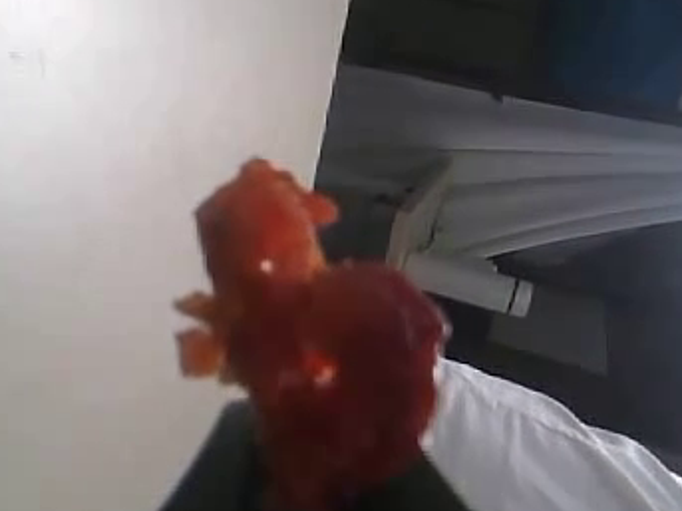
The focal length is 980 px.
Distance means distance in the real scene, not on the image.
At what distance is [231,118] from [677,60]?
2822mm

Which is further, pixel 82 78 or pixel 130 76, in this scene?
pixel 130 76

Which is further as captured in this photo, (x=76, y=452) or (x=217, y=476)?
(x=76, y=452)

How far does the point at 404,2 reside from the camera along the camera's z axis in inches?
128.04

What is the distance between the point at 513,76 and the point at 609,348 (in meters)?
0.890

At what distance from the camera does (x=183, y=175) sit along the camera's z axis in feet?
1.735

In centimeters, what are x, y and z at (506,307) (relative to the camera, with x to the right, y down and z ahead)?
(33.1, 10.3, 199.4)

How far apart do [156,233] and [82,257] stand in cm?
8.2

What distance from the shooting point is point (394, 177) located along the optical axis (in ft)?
7.565

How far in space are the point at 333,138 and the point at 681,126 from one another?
0.829m

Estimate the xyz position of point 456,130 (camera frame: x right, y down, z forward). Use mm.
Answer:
(284, -310, 2420)

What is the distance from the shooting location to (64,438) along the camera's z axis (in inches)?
18.25

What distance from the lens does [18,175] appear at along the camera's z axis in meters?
0.356

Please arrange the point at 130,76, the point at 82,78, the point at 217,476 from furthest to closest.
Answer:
the point at 130,76, the point at 82,78, the point at 217,476

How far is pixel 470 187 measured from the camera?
2459 mm

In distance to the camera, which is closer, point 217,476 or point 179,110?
point 217,476

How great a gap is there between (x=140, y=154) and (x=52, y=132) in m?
0.090

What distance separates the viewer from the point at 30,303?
0.392 meters

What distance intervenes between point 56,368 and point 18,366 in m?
0.038

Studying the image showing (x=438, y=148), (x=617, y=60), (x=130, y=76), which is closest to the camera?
(x=130, y=76)

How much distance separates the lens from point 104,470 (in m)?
0.530

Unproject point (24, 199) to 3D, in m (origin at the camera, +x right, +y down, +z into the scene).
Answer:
(-0.120, -0.021, 0.366)

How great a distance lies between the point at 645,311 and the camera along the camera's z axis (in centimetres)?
285.1
